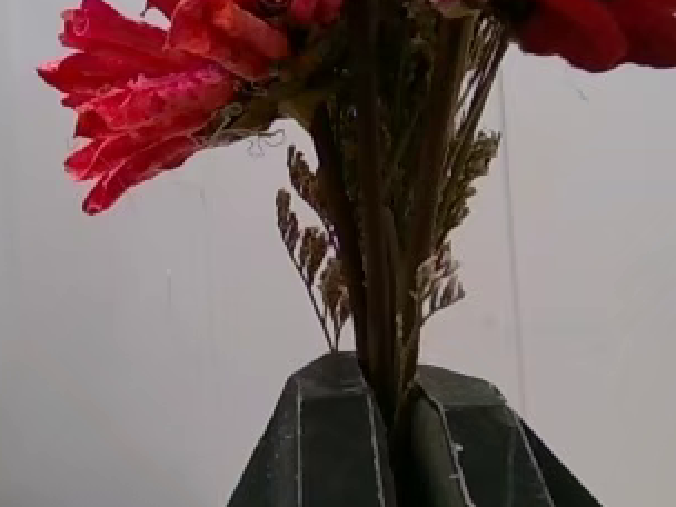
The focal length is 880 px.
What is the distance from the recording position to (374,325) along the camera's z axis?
0.092 meters

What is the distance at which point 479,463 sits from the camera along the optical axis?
0.236 ft

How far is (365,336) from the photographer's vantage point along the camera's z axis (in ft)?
0.304

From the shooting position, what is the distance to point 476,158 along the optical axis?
98 millimetres

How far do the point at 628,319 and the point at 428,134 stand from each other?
625 millimetres

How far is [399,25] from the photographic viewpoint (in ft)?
0.297

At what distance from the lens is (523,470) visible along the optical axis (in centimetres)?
7.2

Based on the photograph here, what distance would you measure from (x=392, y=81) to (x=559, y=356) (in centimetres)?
65.1

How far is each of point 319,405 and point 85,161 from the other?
0.148ft

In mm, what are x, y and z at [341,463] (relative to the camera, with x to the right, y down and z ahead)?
(0, 17, 70)

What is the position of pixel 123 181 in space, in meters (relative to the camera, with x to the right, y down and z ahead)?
(-0.025, -0.008, 0.103)

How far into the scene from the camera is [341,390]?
8.2 cm

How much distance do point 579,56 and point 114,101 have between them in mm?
50

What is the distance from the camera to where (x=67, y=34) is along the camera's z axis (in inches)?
4.12

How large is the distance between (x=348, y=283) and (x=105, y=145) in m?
0.032

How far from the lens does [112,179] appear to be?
0.337 ft

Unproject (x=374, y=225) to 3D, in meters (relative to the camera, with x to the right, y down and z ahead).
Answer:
(0.004, -0.003, 0.092)
